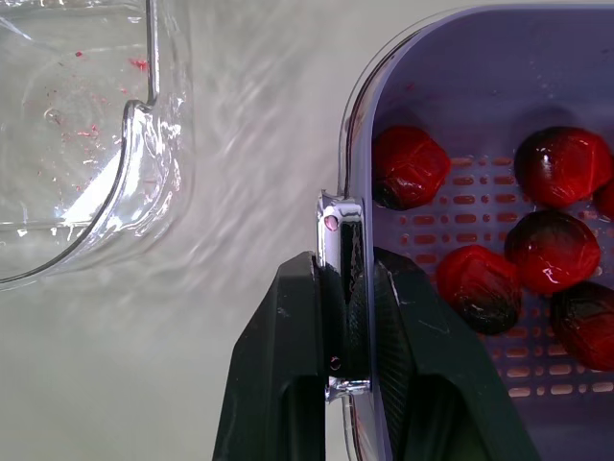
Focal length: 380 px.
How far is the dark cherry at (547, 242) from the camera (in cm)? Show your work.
True size ≈ 2.9 cm
Edge pixels: (529, 214), (574, 284)
Size in pixels = √((574 − 529)² + (284 − 214)²) = 83 px
Depth = focal length × true size / size in pixels = 380 × 2.9 / 83 = 13.3 cm
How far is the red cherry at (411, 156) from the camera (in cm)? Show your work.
True size ≈ 2.9 cm
Edge pixels: (411, 127), (411, 207)
Size in pixels = 207 − 127 = 80 px
Depth = focal length × true size / size in pixels = 380 × 2.9 / 80 = 13.8 cm
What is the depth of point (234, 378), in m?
0.061
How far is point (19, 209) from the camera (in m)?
0.176
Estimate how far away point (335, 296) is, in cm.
8.2
